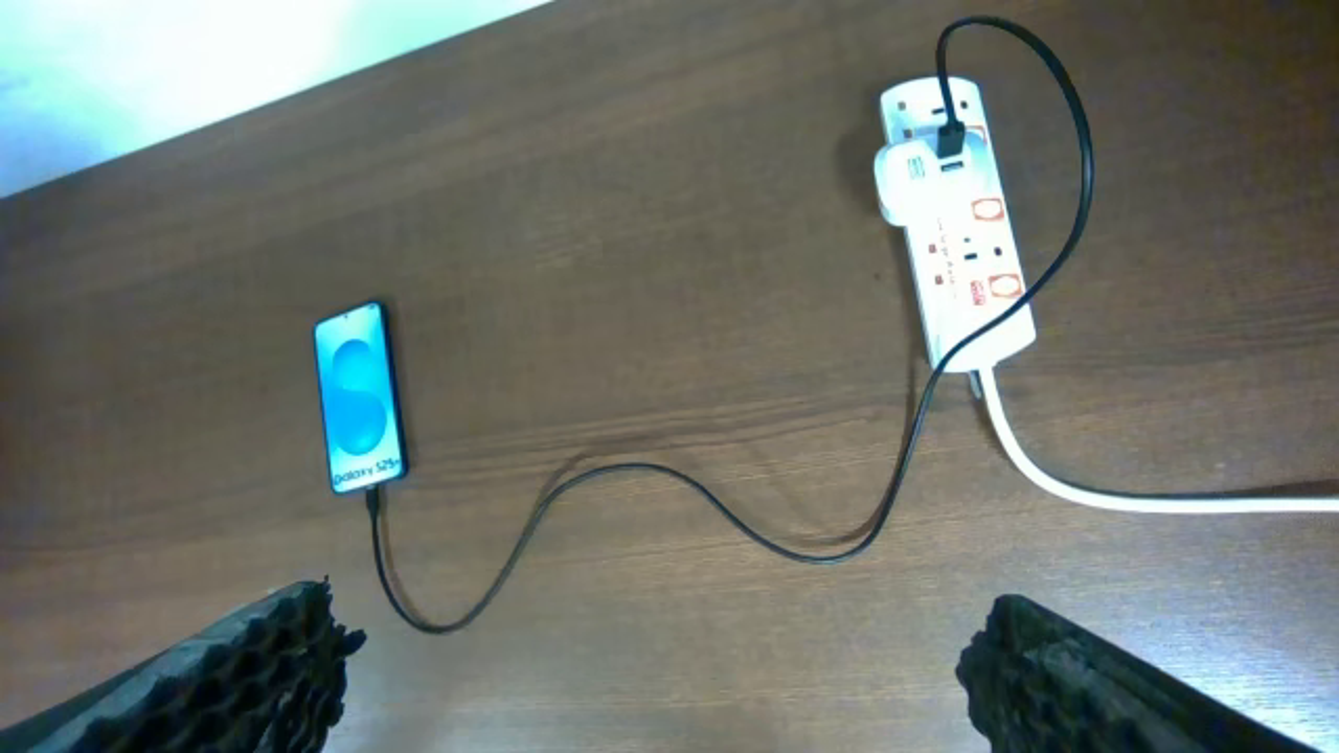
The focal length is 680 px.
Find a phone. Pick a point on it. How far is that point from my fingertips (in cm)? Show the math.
Where the fingertips would meet: at (662, 623), depth: about 9.5 cm
Phone: at (356, 369), depth: about 58.9 cm
Forward = object depth - fingertip depth = 58.9 - 9.5 = 49.4 cm
Right of the fingertips: about -26.7 cm
Down from the fingertips: about -3.9 cm
Straight-line distance = sqrt(forward^2 + right^2 + down^2) = sqrt(49.4^2 + (-26.7)^2 + (-3.9)^2) = 56.3 cm
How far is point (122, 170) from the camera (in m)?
0.732
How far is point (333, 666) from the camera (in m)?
0.097
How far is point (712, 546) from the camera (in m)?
0.490
